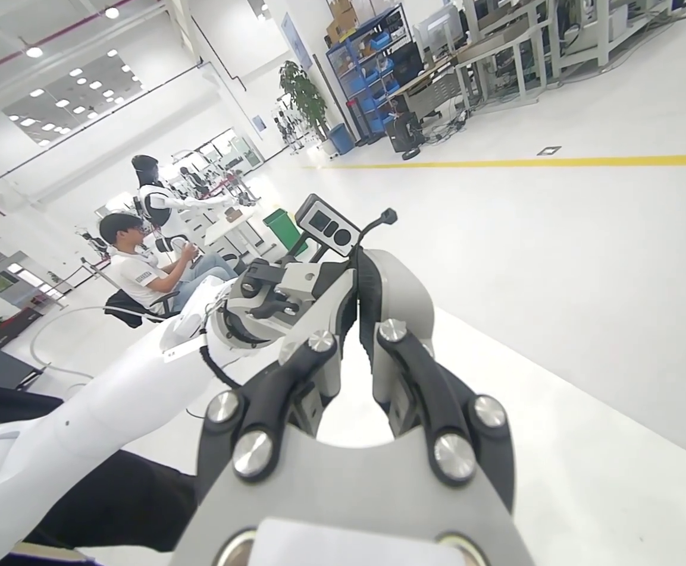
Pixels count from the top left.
Q1. checking depth order, point x=124, y=16 or point x=425, y=225 nearer the camera?
A1. Point x=425, y=225.

Q2. Find which of point x=667, y=116 and point x=307, y=97 lies farther from the camera.
A2. Point x=307, y=97.

Q3. Depth-wise, how much farther is point x=449, y=221 than point x=489, y=490?
A3. 1.94 m.

Q4. Need depth of point x=650, y=15 from the camera.
A4. 2.24 m.

Q5. how far is point x=124, y=16 from point x=650, y=15 in real life
A5. 7.64 m.

